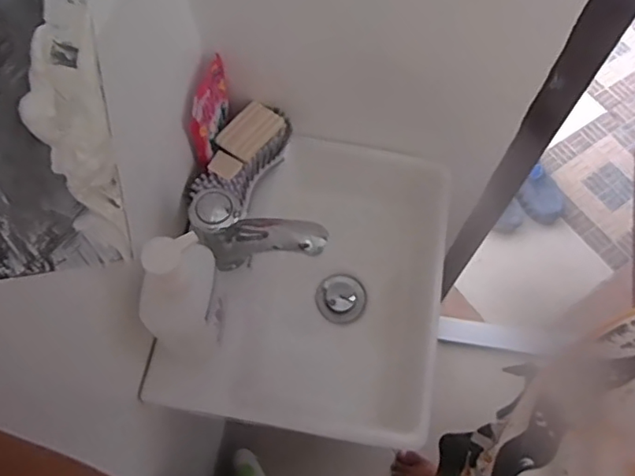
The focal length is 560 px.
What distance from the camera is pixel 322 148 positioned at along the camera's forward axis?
71.7 centimetres

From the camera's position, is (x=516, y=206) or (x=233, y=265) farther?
(x=516, y=206)

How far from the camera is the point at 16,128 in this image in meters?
0.19

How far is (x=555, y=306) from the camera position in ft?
5.74

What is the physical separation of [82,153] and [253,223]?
1.311 feet

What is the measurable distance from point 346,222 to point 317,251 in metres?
0.17

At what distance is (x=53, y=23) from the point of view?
0.608ft

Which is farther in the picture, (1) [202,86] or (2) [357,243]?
(2) [357,243]

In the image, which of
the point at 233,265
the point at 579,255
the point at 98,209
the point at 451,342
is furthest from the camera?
the point at 579,255

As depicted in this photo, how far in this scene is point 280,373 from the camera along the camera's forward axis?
24.34 inches

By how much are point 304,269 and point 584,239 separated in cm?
136.6

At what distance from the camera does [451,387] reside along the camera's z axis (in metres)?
1.57

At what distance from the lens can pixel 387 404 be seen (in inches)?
25.92

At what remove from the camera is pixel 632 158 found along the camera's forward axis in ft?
6.29

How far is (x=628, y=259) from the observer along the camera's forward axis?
1.77m

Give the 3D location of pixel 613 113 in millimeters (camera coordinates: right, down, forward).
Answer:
(1087, -459, 2061)

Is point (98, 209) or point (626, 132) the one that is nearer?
point (98, 209)

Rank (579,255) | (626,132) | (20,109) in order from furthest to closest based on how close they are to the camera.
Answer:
(626,132)
(579,255)
(20,109)

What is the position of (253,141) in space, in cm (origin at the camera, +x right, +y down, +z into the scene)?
(-7.5, -11.3, 65.6)

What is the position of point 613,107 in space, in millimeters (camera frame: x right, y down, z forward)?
(1094, -482, 2077)

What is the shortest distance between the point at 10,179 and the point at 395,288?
566mm

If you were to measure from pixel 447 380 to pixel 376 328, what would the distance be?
0.94m

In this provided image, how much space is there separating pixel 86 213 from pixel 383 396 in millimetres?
519
